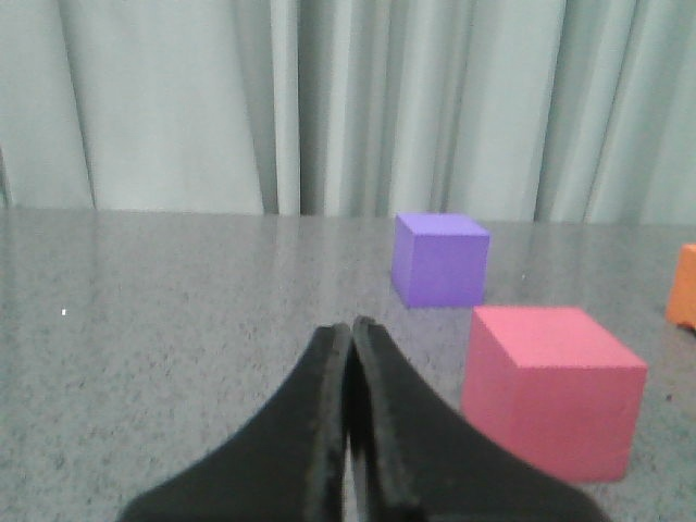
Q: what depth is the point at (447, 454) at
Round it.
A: 0.07 meters
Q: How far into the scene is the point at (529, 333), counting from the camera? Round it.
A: 0.26 meters
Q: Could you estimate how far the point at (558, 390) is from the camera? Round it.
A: 0.23 meters
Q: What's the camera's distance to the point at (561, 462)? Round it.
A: 0.24 meters
